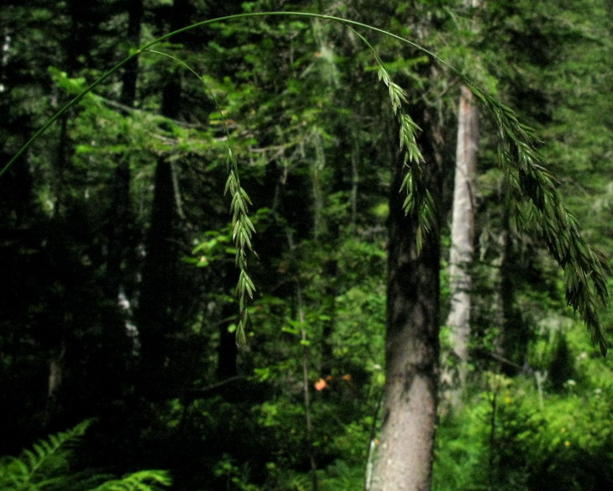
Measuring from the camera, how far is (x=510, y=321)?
6.30 metres

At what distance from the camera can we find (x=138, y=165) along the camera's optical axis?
24.8ft

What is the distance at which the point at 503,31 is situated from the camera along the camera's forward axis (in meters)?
4.39

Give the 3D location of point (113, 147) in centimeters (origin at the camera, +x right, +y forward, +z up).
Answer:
(-150, 447, 77)

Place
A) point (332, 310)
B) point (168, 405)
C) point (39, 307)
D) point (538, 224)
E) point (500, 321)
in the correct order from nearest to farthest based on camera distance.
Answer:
point (538, 224), point (332, 310), point (500, 321), point (168, 405), point (39, 307)

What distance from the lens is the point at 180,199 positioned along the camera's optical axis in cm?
1077

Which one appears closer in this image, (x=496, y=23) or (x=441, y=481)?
(x=496, y=23)

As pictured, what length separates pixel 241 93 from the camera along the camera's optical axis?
4156 mm

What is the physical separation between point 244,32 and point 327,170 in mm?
2129

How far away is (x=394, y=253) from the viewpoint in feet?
13.8

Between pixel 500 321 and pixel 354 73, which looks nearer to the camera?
pixel 354 73

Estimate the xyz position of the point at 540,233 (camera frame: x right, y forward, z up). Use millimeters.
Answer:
(418, 1051, 22)

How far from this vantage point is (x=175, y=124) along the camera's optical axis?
4.73 m

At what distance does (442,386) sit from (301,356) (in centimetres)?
171

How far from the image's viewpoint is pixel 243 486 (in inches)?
206

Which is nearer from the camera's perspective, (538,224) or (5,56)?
(538,224)

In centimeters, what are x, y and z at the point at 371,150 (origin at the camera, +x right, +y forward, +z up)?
(68, 611, 100)

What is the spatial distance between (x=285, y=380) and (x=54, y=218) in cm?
488

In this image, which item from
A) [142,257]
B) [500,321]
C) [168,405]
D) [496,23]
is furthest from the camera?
[142,257]

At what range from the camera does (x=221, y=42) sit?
7110 millimetres

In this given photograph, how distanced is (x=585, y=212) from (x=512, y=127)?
1331 centimetres

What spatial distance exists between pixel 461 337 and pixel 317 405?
265 centimetres

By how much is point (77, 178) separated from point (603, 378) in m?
13.9
